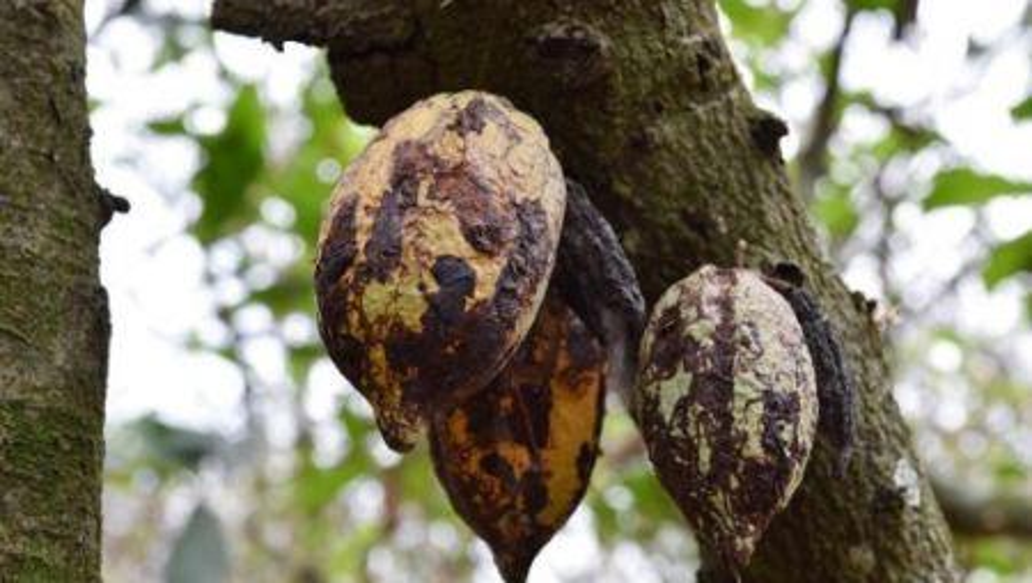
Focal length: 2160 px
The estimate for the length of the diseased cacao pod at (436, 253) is sixteen centimetres.
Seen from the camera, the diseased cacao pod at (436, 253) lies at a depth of ninety-four centimetres.
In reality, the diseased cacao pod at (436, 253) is ten centimetres wide.
